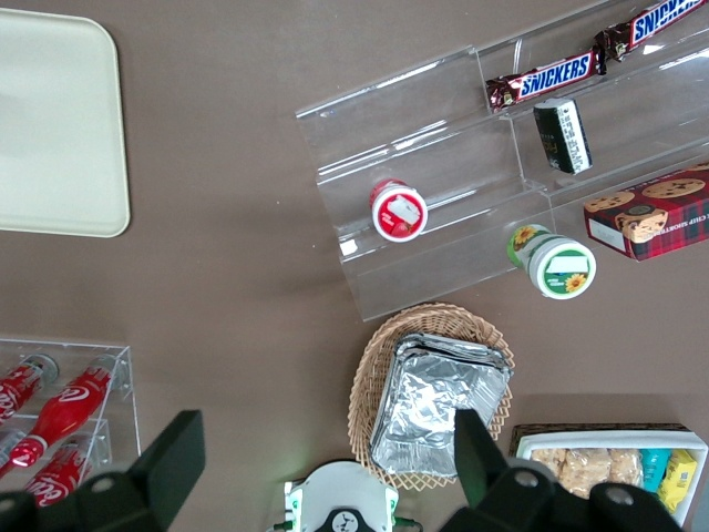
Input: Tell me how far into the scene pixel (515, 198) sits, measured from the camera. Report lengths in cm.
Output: about 56.8 cm
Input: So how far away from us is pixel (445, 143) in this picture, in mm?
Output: about 564 mm
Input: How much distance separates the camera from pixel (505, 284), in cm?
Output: about 62.9 cm
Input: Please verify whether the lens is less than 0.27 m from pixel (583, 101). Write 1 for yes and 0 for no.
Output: 0
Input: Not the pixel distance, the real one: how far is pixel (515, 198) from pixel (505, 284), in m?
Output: about 0.129 m
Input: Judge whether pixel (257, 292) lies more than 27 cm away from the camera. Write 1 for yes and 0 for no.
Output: 1
